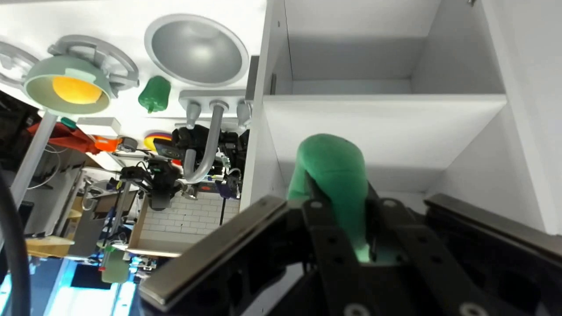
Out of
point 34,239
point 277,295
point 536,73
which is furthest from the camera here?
point 34,239

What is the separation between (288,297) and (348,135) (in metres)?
0.331

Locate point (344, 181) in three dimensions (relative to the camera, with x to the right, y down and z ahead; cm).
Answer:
(2.8, 1.0, 14.4)

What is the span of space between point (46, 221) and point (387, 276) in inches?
78.20

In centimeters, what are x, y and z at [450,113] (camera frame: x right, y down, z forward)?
(17.8, -4.7, 33.6)

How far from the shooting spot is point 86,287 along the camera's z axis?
4177 mm

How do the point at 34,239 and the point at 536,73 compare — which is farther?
the point at 34,239

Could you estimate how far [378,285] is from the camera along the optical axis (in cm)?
8.7

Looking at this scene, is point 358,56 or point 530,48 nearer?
point 530,48

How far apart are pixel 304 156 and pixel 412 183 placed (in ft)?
1.358

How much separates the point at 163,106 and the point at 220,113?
103 millimetres

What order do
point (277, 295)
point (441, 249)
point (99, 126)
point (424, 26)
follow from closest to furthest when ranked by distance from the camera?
1. point (441, 249)
2. point (277, 295)
3. point (424, 26)
4. point (99, 126)

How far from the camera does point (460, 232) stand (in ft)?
0.363

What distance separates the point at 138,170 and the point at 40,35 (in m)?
0.958

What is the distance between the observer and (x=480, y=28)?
365mm

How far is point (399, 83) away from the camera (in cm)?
60.8

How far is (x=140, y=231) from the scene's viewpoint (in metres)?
1.661

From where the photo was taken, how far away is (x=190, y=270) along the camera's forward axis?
0.091 meters

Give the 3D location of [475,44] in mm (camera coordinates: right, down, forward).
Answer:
(227, -133, 375)

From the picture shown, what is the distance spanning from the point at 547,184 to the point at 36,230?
2.006 meters

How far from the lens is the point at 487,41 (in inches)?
13.75

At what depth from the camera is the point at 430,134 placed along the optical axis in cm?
37.9

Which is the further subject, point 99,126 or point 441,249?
point 99,126
